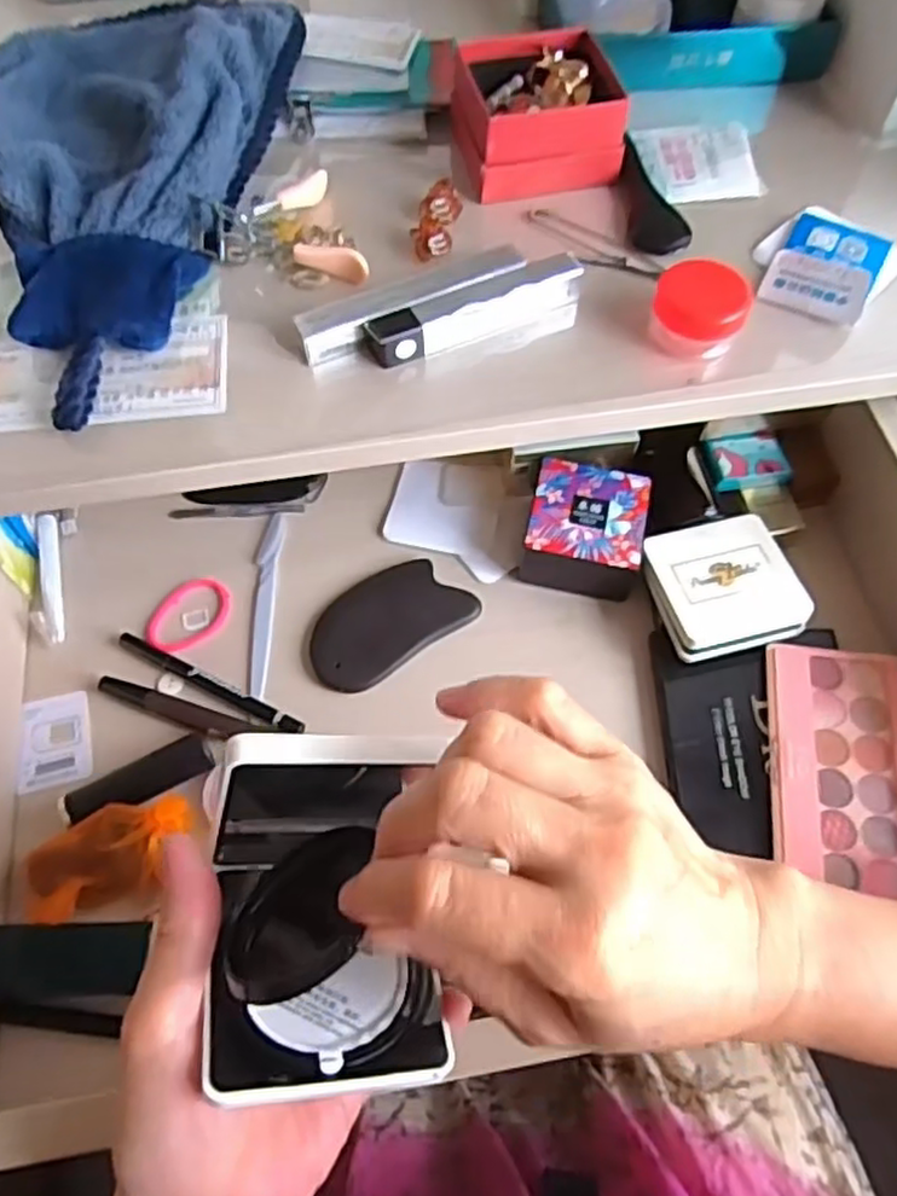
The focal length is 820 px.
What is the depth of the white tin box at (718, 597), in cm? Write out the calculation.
Edge pixels: (656, 608), (795, 571)
Real size across the view ≈ 8.4 cm
Apparent size = √((795 − 656)² + (608 − 571)²) = 144 px
Distance from the camera = focal length × real size / apparent size = 820 × 8.4 / 144 = 47.8 cm
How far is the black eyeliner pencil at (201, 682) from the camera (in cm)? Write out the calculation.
Edge pixels: (118, 639), (301, 733)
Real size across the view ≈ 11.9 cm
Apparent size = √((301 − 118)² + (733 − 639)²) = 206 px
Distance from the camera = focal length × real size / apparent size = 820 × 11.9 / 206 = 47.4 cm
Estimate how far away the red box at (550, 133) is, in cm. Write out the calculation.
Edge pixels: (449, 110), (629, 110)
Real size across the view ≈ 10.9 cm
Apparent size = 629 − 449 = 180 px
Distance from the camera = focal length × real size / apparent size = 820 × 10.9 / 180 = 49.7 cm
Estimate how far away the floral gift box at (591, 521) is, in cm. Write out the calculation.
Edge pixels: (599, 466), (573, 594)
Real size across the view ≈ 8.1 cm
Apparent size = √((599 − 573)² + (594 − 466)²) = 131 px
Distance from the camera = focal length × real size / apparent size = 820 × 8.1 / 131 = 50.7 cm
